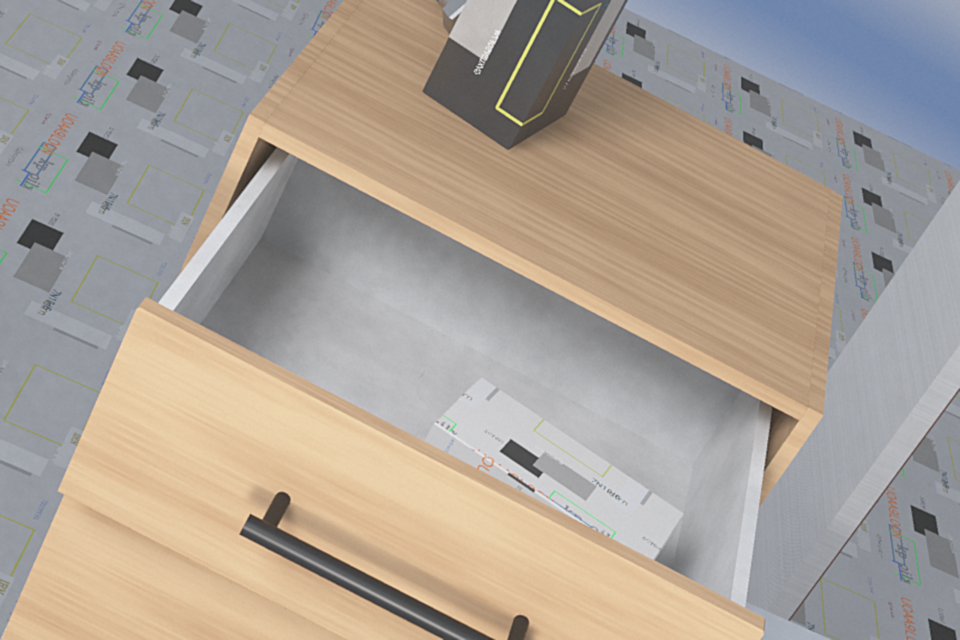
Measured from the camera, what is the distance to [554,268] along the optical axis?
1.043 metres

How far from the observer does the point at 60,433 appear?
3089 mm

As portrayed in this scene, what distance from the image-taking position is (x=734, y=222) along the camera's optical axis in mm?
1192

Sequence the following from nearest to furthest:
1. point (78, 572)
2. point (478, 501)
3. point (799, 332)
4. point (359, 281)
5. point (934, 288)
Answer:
point (478, 501) < point (78, 572) < point (799, 332) < point (359, 281) < point (934, 288)

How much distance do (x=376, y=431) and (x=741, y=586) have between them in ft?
0.677

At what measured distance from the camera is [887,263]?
507.2 cm

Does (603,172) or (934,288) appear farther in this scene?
(934,288)

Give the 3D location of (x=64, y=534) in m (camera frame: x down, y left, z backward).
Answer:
(0.109, 0.212, -0.971)

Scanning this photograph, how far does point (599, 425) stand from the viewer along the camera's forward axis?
1185 mm

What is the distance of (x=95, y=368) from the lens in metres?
3.261

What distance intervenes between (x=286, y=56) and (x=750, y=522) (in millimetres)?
3626

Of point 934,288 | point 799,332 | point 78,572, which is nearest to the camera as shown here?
point 78,572

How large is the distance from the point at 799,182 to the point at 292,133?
1.333ft

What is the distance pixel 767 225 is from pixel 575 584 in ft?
1.293

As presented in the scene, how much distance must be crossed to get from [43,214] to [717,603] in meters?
2.844

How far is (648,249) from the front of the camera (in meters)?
1.111

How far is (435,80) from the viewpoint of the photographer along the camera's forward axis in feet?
3.731

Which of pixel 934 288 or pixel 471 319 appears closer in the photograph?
pixel 471 319

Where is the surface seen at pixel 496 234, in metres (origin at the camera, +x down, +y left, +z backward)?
(-0.047, -0.009, -1.045)

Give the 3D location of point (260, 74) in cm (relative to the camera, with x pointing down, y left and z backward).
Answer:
(-56.2, 50.3, -436.6)

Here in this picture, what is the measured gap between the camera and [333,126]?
106.1 centimetres

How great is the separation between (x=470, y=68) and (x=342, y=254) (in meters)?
0.144

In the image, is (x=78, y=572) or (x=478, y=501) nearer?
(x=478, y=501)
